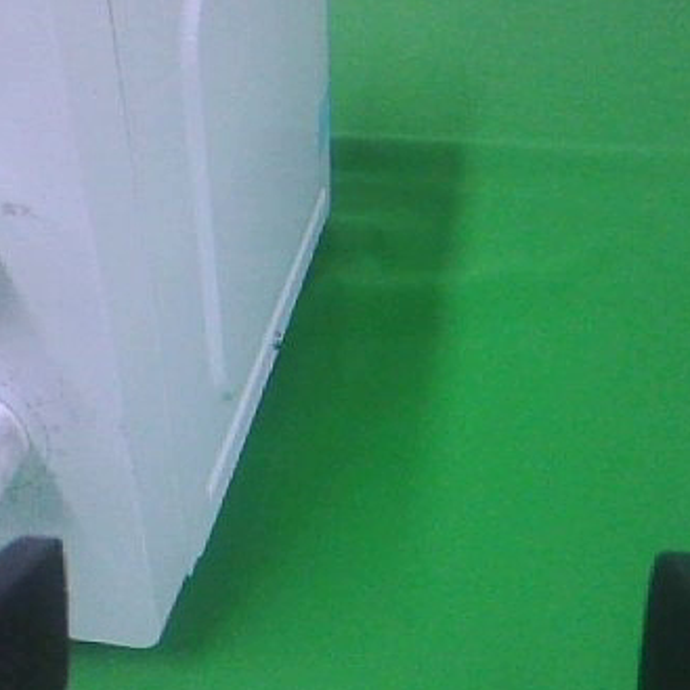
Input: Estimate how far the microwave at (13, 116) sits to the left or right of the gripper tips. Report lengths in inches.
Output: For the microwave at (13, 116): 2.9in to the left.
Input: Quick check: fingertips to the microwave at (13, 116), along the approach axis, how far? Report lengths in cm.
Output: 13.3cm.
